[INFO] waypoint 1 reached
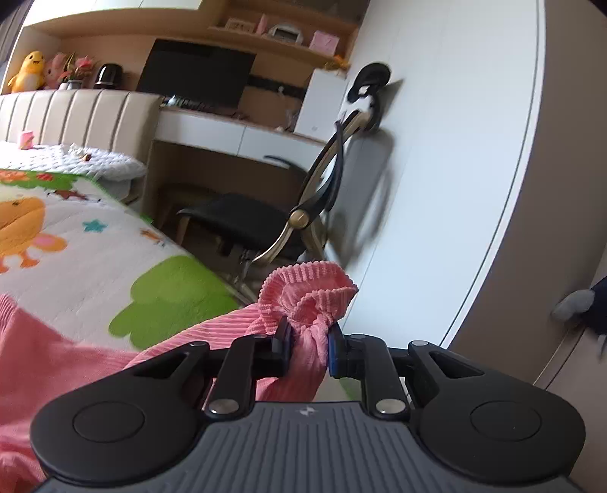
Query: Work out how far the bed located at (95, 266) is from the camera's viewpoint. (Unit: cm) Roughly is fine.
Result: 27
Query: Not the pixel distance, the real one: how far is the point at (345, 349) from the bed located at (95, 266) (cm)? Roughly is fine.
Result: 32
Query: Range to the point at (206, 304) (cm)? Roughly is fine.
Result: 29
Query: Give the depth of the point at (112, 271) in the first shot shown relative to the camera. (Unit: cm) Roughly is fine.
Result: 27
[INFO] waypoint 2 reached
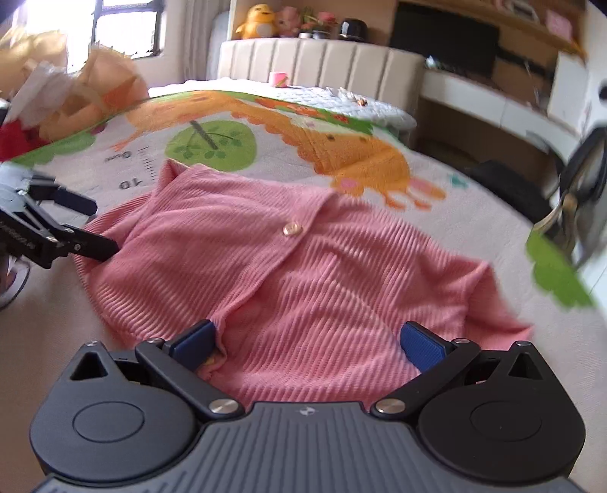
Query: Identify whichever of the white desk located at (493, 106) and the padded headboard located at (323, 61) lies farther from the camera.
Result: padded headboard
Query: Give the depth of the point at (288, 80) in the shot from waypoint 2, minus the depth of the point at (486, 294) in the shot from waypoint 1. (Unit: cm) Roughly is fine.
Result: 104
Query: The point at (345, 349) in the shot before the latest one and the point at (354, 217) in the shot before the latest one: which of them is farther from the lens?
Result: point at (354, 217) in the shot before the latest one
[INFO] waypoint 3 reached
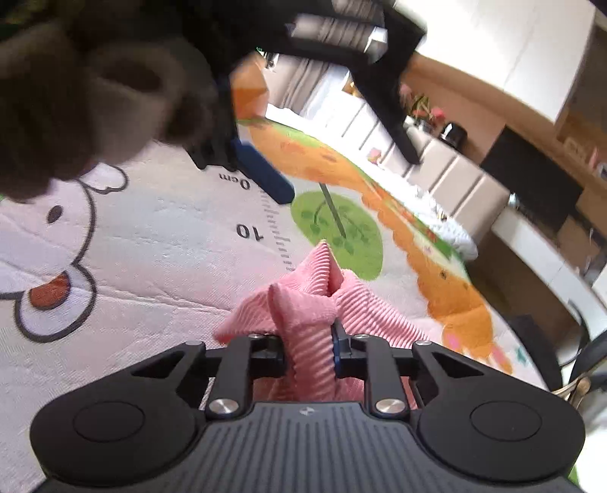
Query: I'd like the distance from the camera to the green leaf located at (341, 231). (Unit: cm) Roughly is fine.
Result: 39
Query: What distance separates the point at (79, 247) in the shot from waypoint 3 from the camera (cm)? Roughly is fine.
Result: 16
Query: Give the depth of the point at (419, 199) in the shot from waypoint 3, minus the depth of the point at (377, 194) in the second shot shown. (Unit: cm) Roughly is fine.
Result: 89
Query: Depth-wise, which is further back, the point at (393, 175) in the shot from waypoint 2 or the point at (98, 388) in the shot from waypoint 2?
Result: point at (393, 175) in the shot from waypoint 2
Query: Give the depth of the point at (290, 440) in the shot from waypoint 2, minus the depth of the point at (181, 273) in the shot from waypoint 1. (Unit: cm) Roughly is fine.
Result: -28
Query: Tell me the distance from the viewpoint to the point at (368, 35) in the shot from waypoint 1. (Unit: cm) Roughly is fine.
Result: 123
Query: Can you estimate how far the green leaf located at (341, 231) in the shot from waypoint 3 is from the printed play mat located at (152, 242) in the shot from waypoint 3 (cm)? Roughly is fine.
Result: 25
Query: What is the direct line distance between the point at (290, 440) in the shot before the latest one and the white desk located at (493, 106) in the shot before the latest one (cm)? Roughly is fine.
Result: 160
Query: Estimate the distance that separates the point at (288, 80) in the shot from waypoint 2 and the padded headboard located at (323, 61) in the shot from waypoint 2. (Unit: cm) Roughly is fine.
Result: 25
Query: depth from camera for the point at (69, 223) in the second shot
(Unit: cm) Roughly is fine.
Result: 23
